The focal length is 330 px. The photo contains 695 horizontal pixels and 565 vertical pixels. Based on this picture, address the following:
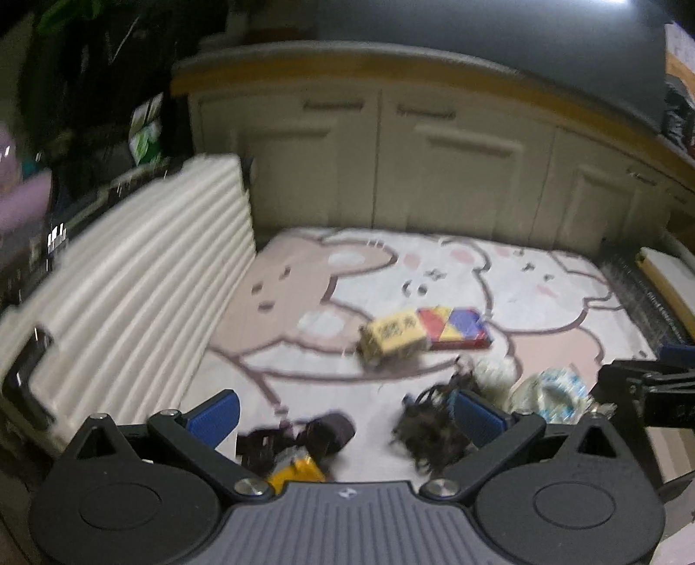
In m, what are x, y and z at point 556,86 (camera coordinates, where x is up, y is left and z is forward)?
(0.409, -0.368, 0.364)

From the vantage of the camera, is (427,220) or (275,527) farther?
(427,220)

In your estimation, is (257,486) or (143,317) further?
(143,317)

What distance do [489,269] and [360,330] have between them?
11.95 inches

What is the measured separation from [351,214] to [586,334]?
49.3 cm

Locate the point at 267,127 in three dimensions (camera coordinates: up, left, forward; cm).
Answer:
(35.6, 14.6, 51.3)

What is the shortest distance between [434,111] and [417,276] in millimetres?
302

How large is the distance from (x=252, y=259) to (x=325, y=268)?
0.14 meters

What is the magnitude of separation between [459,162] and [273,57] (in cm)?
38.8

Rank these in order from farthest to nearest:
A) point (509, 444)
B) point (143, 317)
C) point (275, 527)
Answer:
1. point (143, 317)
2. point (509, 444)
3. point (275, 527)

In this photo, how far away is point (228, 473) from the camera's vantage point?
0.214ft

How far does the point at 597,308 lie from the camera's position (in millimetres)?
475

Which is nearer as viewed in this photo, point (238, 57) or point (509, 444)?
point (509, 444)

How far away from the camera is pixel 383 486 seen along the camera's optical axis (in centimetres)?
6.2

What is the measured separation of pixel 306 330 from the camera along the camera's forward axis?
426mm

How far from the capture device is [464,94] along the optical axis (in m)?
0.43

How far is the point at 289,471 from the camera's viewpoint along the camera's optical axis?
0.23m

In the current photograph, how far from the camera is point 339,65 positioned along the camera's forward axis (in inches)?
16.14

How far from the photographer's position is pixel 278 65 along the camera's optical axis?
411 millimetres

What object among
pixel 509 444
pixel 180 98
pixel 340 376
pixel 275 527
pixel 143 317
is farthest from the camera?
pixel 180 98

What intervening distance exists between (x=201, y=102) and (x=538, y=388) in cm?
71.1

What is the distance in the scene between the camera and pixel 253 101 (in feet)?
1.56

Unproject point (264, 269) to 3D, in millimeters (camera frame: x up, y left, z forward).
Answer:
(86, 140, 537)
